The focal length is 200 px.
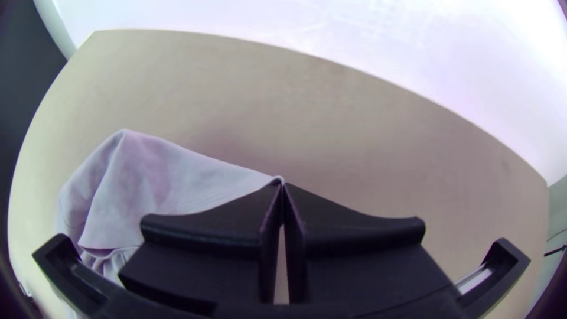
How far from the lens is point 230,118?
180 mm

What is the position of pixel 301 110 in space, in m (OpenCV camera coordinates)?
(0.017, -0.022, 0.185)

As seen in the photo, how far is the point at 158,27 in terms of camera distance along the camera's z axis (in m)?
0.267

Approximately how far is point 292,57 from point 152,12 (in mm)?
267

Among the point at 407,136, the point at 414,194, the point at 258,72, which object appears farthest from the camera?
the point at 258,72

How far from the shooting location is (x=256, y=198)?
75 millimetres

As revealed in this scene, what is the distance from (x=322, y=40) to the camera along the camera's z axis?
0.220m

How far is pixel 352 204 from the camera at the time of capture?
0.146m

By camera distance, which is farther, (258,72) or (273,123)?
(258,72)

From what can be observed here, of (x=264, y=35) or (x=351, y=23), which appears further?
(x=264, y=35)

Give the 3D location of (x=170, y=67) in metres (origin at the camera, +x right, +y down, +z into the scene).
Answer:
(-0.137, -0.083, 0.213)

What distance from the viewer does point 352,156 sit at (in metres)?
0.164

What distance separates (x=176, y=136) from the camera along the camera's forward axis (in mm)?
170

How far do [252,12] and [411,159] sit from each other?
0.244m

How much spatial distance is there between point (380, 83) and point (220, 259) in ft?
0.744

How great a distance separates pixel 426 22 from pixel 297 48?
0.519ft

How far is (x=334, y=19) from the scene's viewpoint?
0.195 metres
